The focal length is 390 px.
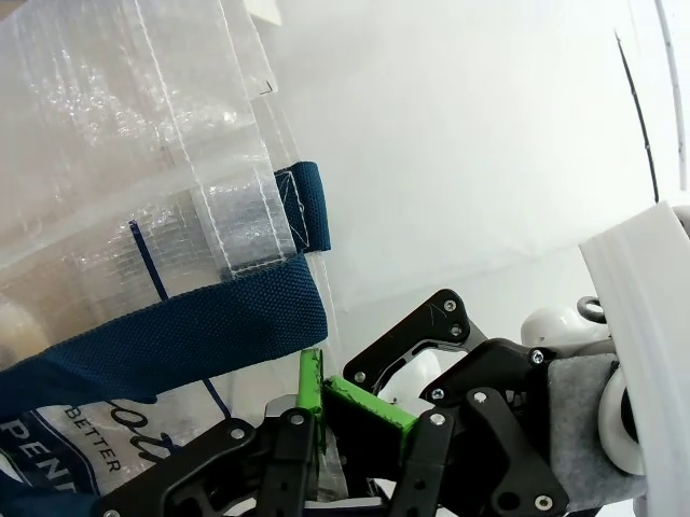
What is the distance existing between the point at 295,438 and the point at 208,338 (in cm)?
4.4

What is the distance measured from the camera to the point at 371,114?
1.035m

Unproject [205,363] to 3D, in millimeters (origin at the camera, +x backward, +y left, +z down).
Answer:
(-119, 48, 28)

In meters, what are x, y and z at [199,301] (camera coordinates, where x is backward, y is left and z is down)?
(-0.112, 0.046, 0.007)

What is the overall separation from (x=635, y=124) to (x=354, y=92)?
972mm

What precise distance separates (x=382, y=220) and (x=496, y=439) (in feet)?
3.592

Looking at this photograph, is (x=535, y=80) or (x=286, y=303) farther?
(x=535, y=80)

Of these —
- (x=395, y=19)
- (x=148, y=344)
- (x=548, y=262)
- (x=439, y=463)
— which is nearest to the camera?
(x=439, y=463)

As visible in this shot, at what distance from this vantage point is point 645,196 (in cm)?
112.1

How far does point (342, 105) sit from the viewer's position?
1025mm

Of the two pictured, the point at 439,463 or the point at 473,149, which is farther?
the point at 473,149

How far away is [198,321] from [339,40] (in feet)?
3.540

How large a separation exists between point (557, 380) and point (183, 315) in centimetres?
11.2

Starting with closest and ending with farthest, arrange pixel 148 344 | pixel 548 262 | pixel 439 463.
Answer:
pixel 439 463 < pixel 148 344 < pixel 548 262

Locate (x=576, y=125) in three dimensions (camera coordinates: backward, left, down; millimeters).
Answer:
(-1054, -722, -496)

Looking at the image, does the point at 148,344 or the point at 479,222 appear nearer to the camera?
the point at 148,344

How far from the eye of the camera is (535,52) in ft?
3.153

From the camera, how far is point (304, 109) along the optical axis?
3.400 feet

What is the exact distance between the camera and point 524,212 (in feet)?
3.868

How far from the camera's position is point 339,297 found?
128.1cm

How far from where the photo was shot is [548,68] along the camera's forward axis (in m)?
0.981

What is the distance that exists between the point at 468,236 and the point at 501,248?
0.444ft

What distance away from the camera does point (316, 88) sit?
101.1cm
